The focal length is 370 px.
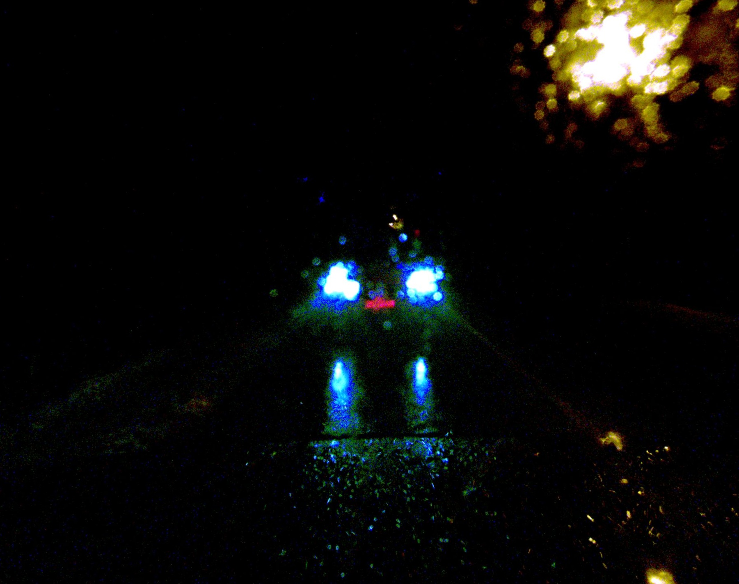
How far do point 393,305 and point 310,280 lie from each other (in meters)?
10.6

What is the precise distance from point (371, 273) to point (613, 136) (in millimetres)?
9698

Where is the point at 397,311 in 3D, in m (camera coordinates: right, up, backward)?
(0.47, -0.32, -6.33)

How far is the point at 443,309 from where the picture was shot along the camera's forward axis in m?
9.05

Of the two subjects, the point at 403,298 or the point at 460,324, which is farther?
the point at 460,324

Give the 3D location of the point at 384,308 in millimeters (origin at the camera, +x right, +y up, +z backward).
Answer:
(246, -270, -6268)

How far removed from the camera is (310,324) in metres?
7.86

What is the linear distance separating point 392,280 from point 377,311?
25.2 inches

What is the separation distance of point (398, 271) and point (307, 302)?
14.1ft

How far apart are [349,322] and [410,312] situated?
103 centimetres

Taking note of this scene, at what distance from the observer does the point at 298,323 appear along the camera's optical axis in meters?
7.90

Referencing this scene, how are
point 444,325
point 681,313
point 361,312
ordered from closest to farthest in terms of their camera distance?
point 361,312, point 444,325, point 681,313

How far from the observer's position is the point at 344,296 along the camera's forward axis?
6647 millimetres

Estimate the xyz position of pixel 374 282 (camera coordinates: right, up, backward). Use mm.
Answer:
(92, 160, -6478)

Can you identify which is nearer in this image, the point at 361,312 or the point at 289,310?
the point at 361,312

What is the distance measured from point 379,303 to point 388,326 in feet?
1.36

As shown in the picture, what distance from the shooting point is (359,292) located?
6.35 metres

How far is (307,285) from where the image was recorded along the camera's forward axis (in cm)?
1457

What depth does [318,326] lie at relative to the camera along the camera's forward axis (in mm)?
7684

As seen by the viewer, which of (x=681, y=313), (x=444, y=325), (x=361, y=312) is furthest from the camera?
(x=681, y=313)

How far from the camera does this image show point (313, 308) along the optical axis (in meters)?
9.97

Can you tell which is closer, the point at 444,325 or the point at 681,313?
the point at 444,325

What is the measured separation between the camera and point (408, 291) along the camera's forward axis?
254 inches
